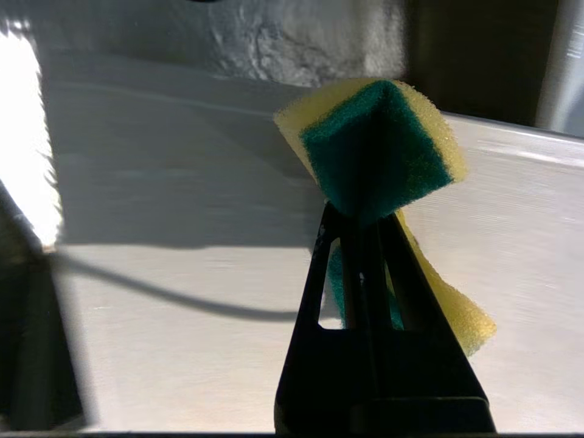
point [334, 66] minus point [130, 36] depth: 4 inches
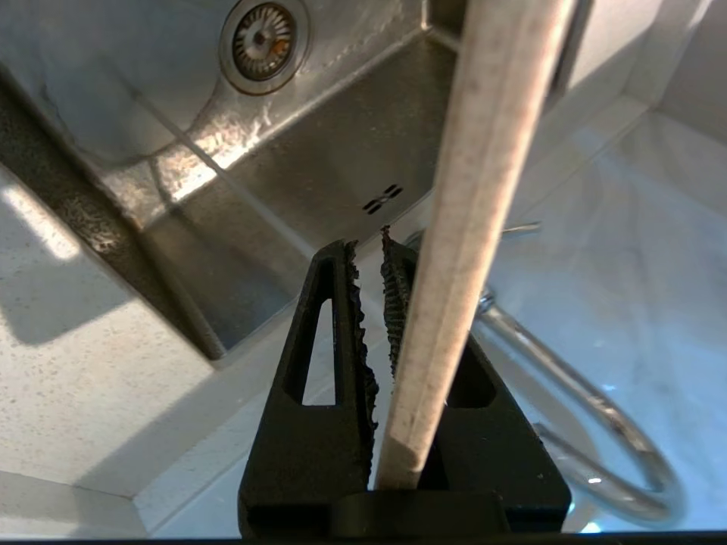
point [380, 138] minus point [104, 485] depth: 6 inches
